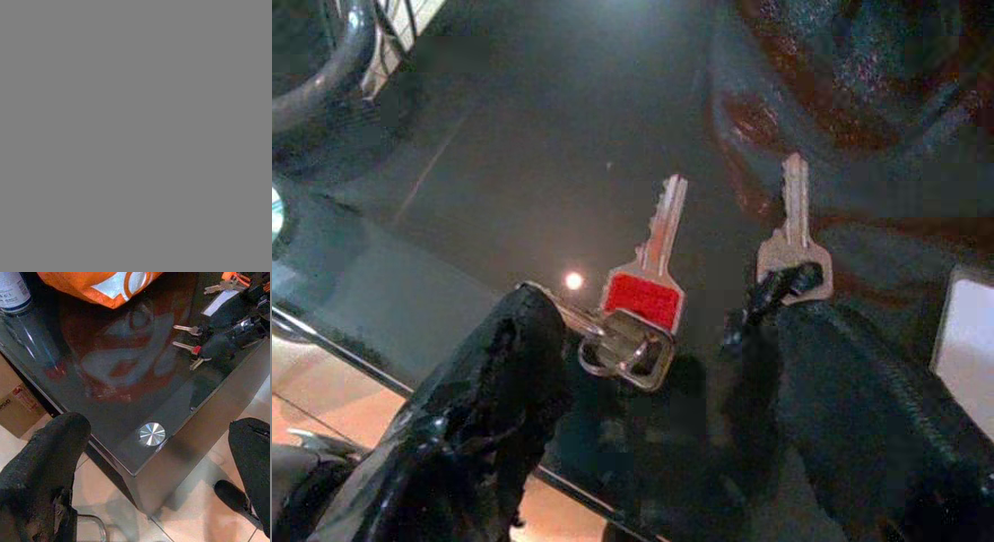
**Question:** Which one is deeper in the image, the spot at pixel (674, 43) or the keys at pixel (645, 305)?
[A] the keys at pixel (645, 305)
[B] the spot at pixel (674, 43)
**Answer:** B

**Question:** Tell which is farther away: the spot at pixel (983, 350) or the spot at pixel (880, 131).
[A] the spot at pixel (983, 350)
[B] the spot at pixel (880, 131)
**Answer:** B

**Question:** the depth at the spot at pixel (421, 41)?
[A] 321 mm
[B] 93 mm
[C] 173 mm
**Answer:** C

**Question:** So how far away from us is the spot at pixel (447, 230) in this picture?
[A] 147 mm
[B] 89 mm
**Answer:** A

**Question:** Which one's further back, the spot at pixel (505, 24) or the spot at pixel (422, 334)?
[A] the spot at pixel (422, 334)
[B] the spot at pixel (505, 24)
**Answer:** B

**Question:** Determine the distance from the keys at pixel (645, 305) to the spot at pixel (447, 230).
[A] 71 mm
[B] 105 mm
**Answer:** A

